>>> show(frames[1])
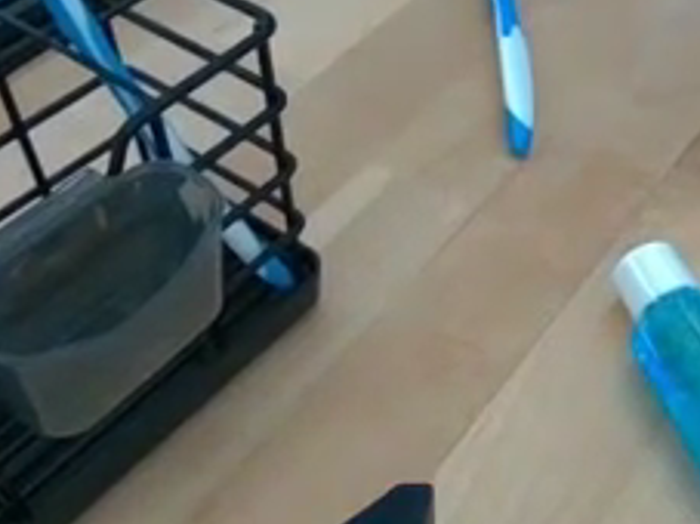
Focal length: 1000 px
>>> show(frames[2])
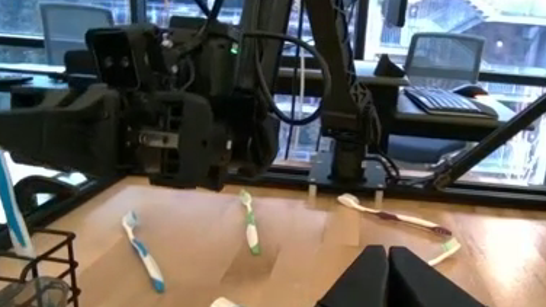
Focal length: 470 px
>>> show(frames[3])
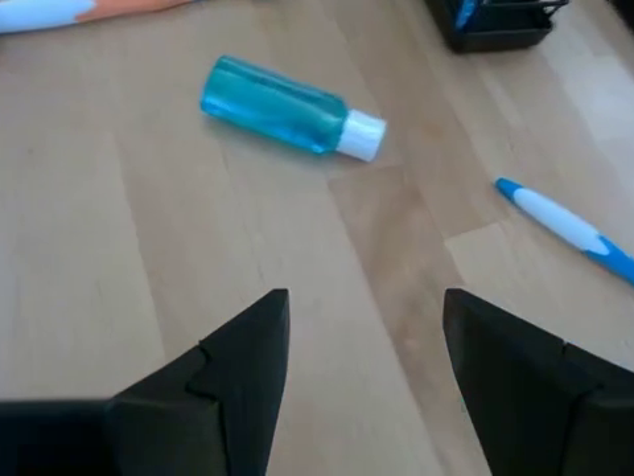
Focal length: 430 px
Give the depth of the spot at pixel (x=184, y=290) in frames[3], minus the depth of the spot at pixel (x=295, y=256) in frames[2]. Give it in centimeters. -35.9 cm.
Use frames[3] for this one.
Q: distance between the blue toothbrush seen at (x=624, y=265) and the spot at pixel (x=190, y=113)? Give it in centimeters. 24.5 cm.
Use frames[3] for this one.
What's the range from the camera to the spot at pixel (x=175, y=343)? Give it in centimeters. 17.6 cm.
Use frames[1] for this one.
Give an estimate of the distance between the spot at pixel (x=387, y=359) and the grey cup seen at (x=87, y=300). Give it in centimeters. 11.2 cm.
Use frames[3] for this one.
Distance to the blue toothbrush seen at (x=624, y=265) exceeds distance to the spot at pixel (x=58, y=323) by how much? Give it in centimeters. 5.5 cm.
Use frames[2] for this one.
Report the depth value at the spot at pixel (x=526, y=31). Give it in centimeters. 319.6 cm.
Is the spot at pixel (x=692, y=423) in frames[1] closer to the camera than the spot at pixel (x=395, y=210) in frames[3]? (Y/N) N.
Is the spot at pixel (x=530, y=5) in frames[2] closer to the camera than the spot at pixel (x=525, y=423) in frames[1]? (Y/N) N.
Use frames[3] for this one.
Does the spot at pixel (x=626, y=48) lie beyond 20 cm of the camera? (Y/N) Y.
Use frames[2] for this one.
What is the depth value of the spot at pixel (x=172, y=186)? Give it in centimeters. 32.4 cm.
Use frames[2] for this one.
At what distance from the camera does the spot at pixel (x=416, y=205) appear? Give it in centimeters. 71.6 cm.
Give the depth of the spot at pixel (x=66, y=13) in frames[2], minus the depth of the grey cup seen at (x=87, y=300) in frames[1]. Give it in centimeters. 308.0 cm.
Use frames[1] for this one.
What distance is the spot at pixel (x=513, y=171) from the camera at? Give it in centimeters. 36.5 cm.
